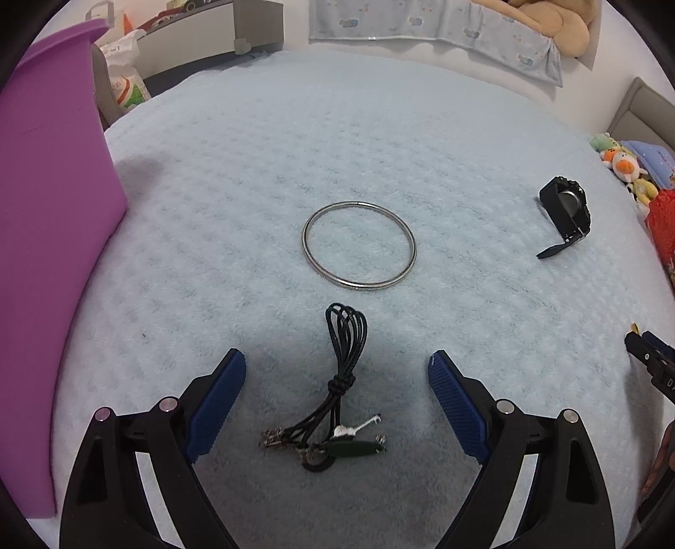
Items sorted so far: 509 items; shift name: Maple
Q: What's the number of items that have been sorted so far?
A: 509 items
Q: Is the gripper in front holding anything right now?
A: No, it's holding nothing.
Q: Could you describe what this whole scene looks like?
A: A pale blue, textured fabric surface has a plain metal ring, a bundle of black cord with small ornaments, and a black strap-like item lying on it. A purple object stands on the left, and soft toys are visible on the right. The open jaws of a black gripper reach in from the bottom.
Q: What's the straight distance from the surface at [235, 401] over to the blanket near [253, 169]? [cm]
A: roughly 18 cm
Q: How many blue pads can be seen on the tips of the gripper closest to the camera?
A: There are two blue pads on the nearest gripper's tips.
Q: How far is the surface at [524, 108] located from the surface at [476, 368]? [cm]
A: roughly 93 cm
